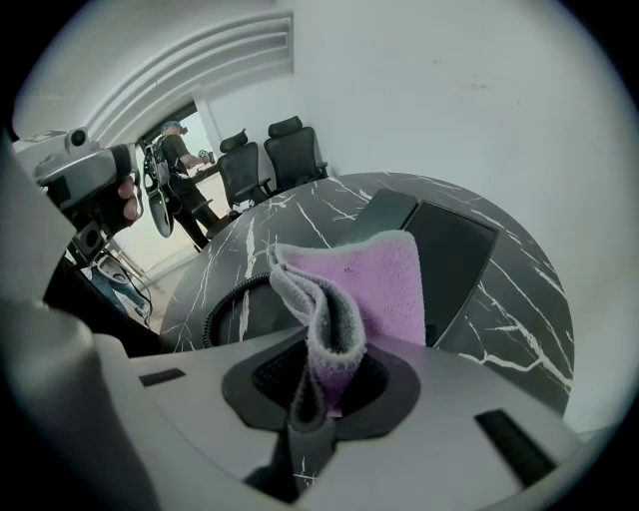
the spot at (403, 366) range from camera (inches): 2
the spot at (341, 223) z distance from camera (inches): 11
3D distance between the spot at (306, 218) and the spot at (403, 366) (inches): 13
